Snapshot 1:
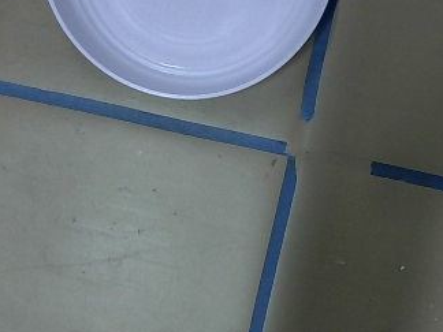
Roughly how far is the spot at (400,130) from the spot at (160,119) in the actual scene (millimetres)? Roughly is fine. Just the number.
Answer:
175
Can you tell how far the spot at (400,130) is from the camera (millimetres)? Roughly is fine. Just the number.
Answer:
450
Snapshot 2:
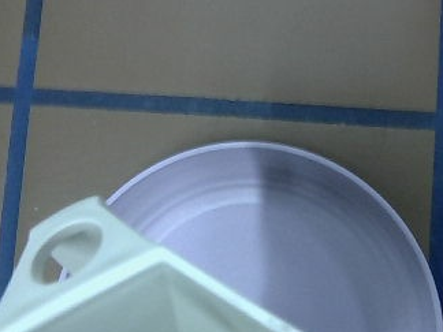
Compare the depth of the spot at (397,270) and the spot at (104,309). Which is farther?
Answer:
spot at (397,270)
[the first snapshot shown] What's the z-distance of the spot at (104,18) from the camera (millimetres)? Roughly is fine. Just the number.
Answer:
455
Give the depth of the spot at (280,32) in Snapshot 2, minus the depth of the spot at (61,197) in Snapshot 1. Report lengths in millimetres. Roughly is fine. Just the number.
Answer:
-131
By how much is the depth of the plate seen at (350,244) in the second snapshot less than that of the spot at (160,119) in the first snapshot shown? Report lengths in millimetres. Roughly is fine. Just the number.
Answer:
142
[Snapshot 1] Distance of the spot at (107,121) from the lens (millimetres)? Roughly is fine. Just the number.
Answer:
474
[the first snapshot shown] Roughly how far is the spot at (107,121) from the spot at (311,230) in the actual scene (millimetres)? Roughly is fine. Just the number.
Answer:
170
